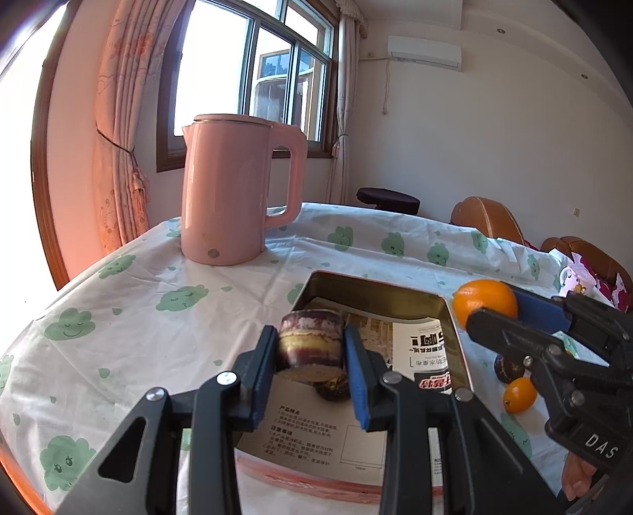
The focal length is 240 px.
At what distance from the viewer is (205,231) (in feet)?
1.04

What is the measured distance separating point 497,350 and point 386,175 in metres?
2.60

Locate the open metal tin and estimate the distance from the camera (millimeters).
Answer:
(380, 287), 249 millimeters

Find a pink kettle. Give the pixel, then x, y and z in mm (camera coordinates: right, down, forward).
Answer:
(234, 194), at (-104, -105, 310)

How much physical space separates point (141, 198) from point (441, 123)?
2.59m

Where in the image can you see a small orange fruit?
(519,394)

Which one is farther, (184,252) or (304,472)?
(184,252)

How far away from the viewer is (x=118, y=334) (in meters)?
0.18

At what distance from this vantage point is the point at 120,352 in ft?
0.55

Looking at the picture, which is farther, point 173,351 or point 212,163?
point 212,163

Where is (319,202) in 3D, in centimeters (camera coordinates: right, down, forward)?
(9.7, -67.4, 230.6)

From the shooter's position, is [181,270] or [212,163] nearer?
[212,163]

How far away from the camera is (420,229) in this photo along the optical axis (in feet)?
1.42

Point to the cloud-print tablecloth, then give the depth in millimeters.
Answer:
(139, 337), 192 millimeters

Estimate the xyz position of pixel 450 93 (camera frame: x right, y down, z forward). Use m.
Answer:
(1.439, -1.819, 1.656)

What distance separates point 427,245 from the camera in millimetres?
414

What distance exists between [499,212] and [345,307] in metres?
1.54

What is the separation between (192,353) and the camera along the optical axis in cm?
19.4

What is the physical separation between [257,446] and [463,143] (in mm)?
2735

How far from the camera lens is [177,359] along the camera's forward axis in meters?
0.18

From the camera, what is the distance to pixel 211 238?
32.1 centimetres

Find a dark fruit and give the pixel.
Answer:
(507, 369)
